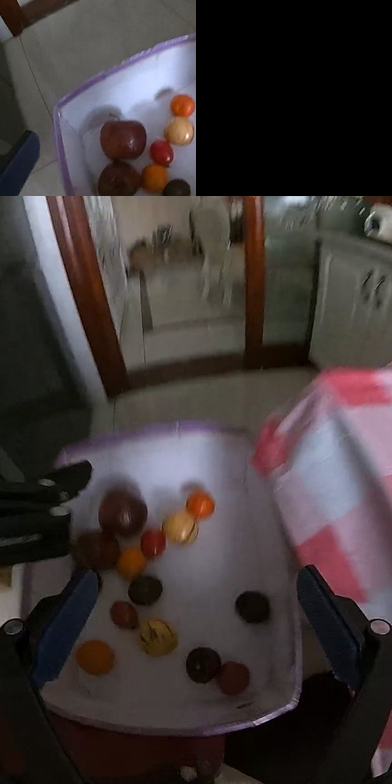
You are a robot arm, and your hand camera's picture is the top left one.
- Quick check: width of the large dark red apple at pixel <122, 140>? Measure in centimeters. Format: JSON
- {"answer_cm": 6.3}
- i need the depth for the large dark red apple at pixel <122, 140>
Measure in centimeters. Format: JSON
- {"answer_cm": 26.6}
